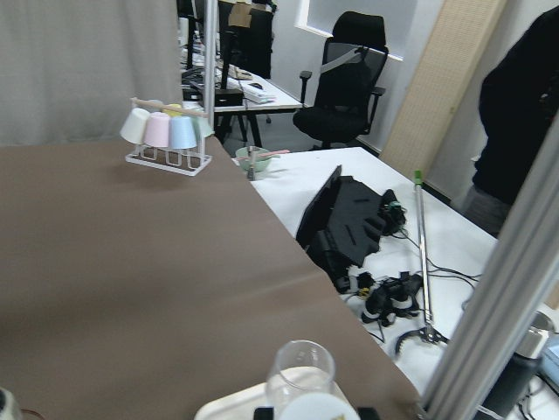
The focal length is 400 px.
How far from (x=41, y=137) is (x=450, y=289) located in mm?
1749

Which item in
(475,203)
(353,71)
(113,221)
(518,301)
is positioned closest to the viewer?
(518,301)

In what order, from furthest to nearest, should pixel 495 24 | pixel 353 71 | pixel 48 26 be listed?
pixel 353 71
pixel 495 24
pixel 48 26

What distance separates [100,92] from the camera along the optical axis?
70.85 inches

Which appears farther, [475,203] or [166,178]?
[475,203]

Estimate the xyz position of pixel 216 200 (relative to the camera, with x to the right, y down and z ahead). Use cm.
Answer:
(-17.3, -2.1, 108.4)

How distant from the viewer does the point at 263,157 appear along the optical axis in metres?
1.456

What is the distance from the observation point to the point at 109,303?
0.735 meters

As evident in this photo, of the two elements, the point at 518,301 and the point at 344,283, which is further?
the point at 344,283

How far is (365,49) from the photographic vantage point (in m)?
3.137

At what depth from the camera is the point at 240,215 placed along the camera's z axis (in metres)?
1.036

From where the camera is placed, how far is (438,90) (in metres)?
2.591

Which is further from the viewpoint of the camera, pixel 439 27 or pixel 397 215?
pixel 439 27

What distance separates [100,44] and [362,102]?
2046mm

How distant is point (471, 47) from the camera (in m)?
2.404

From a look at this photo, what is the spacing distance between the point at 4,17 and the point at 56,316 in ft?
4.597

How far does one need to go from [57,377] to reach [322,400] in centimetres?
58.2

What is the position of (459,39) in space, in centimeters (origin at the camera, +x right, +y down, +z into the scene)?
(109.1, -102.7, 245.4)

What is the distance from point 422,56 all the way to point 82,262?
8.271 ft

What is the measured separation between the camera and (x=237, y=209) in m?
1.060

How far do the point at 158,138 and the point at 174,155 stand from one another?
14.6 cm

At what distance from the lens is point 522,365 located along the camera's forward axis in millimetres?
623

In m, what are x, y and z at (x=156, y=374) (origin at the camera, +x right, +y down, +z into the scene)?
(-0.191, 0.255, 0.623)
